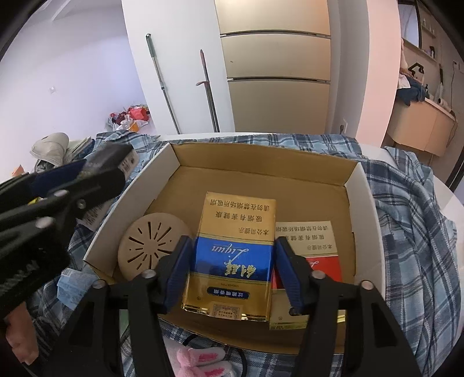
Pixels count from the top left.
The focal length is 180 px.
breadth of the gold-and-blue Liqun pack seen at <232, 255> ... 5 cm
